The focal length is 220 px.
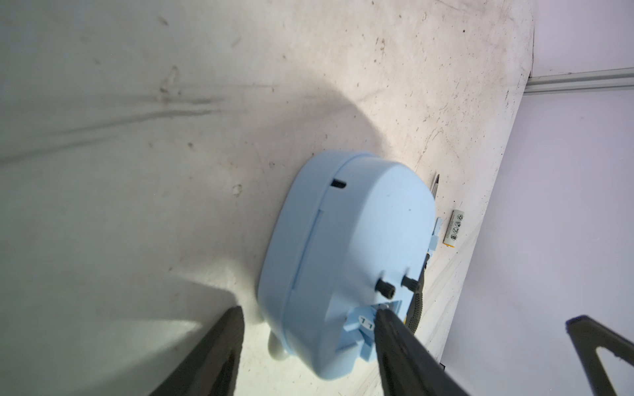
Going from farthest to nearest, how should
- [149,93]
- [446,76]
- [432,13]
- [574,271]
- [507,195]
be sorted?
[507,195]
[574,271]
[446,76]
[432,13]
[149,93]

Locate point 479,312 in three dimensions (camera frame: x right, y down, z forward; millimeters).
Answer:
(417, 271, 551)

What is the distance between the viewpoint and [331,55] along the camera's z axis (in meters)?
0.100

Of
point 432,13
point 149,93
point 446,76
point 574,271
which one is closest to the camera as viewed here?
point 149,93

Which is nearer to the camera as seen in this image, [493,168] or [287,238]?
[287,238]

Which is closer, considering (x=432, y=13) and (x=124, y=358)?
(x=124, y=358)

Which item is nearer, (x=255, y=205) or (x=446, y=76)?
(x=255, y=205)

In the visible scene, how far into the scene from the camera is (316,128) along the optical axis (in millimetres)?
104

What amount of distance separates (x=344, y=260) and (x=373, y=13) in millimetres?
116

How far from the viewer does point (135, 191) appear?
0.064 meters

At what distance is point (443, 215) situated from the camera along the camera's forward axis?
29.0cm

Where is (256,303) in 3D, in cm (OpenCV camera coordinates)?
(-2.6, 4.7, 10.3)

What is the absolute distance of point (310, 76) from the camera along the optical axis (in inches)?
3.74

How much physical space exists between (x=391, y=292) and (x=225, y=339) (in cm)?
6.6

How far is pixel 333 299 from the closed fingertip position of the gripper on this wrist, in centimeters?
2.6

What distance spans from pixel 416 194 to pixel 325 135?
0.050 meters

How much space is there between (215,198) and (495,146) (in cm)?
54.4

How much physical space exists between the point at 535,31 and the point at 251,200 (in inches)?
26.62

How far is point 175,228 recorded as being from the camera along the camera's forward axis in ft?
0.239

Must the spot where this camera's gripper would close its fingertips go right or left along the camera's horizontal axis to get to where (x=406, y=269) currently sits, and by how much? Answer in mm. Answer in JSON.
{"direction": "right", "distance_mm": 49}

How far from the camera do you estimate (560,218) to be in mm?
492

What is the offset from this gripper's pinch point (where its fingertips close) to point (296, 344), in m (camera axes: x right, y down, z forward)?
(-0.006, 0.003, -0.010)

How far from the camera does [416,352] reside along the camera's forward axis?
0.068 meters

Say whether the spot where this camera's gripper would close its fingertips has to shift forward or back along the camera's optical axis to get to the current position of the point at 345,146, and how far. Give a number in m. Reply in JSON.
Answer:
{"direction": "forward", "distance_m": 0.026}

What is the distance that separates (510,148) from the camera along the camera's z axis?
0.567 meters

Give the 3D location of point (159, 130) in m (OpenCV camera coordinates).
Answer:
(-0.044, -0.017, 0.064)

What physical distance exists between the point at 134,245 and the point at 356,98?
112mm
